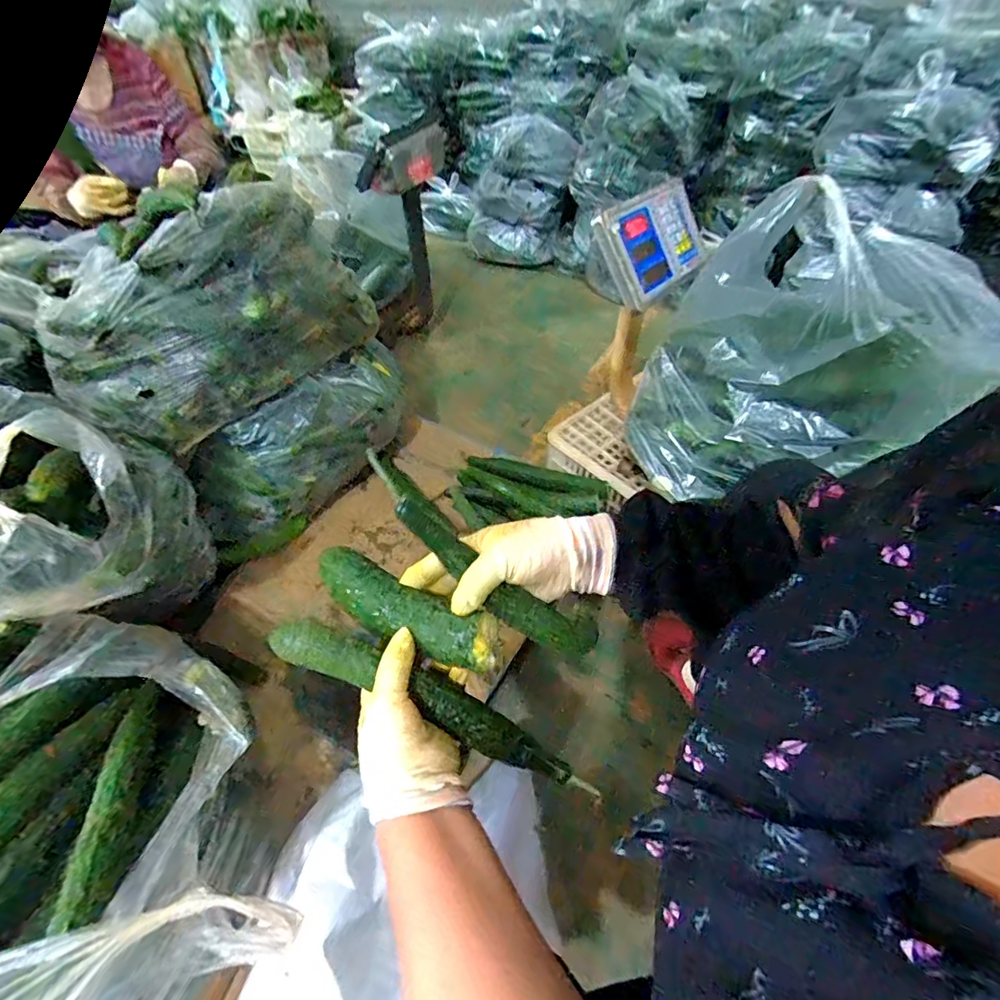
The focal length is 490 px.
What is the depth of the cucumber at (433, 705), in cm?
38.8
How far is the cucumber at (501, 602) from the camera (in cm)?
39.3
